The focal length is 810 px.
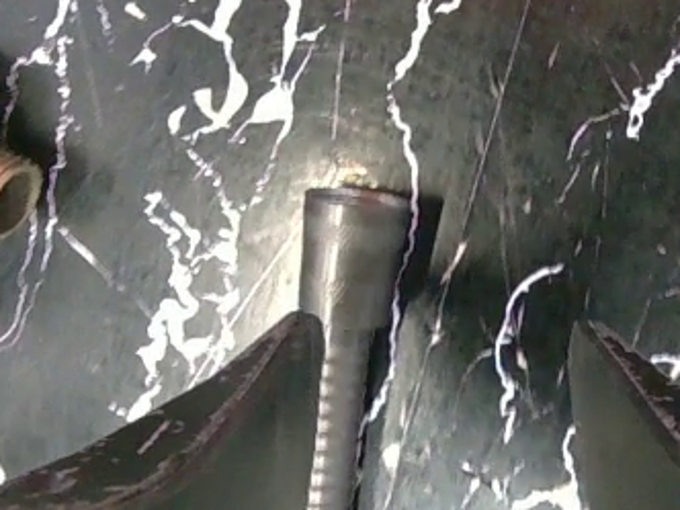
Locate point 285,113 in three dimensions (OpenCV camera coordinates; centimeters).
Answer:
(-1.2, -3.1, 18.0)

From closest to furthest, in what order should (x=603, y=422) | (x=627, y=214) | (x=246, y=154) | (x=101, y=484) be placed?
(x=101, y=484)
(x=603, y=422)
(x=627, y=214)
(x=246, y=154)

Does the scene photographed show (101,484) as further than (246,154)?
No

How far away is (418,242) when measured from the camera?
174 mm

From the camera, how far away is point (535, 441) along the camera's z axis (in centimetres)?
17.1

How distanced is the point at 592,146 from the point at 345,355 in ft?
0.23

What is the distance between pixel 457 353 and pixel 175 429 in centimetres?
8.9

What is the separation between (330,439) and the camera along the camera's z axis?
17.8 centimetres

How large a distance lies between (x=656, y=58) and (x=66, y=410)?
16.2 cm

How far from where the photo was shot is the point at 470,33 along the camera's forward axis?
164mm

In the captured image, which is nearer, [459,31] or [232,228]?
[459,31]

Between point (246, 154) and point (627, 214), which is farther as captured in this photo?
point (246, 154)

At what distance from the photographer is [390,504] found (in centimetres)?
18.4

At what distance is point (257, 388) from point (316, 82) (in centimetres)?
8.7

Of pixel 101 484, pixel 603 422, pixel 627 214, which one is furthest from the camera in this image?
pixel 627 214

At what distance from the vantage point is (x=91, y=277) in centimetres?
20.3

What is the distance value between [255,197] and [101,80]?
47 mm

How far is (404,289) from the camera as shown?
0.18 m

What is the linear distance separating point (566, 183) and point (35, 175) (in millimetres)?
122

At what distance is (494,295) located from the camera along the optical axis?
170 millimetres

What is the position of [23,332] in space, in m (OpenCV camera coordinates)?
(-0.078, 0.019, 0.212)

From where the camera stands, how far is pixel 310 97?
178 millimetres

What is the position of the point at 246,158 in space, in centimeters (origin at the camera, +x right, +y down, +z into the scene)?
(-2.1, -2.2, 18.5)
